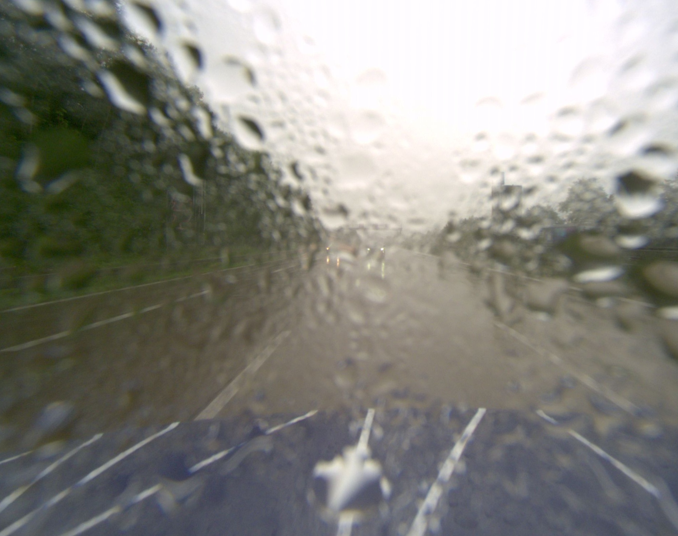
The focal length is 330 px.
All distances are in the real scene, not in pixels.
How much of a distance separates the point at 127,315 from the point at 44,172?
55.1ft

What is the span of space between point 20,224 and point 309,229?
58178mm

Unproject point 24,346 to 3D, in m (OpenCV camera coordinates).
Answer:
(-5.52, 1.36, 6.57)

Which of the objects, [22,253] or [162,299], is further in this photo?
[22,253]

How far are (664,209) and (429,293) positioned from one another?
37.7 m

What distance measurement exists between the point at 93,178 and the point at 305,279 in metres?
16.1

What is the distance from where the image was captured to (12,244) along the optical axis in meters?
15.3

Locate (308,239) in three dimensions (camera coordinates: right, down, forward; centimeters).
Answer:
(-625, -638, 7147)

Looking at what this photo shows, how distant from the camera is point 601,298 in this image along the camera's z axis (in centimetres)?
901

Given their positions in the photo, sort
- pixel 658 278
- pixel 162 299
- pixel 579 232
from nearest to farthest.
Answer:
1. pixel 658 278
2. pixel 162 299
3. pixel 579 232

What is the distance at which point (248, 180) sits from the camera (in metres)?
55.4

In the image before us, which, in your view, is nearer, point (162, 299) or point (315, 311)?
point (315, 311)

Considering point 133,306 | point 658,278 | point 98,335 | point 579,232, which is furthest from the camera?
point 579,232

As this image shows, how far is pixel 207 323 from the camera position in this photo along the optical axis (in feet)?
24.8

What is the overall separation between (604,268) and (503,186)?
11087 millimetres

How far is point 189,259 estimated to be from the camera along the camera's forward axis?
22.3 m

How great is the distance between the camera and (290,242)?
2369 inches

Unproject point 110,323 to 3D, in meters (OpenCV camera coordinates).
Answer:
(-5.01, 1.19, 7.99)

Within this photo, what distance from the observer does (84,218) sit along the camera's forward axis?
1816 centimetres

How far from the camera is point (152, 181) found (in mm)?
28706

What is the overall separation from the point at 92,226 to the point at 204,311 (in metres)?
14.2

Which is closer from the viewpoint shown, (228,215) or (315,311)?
(315,311)

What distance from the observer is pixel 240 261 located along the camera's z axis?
26964 mm
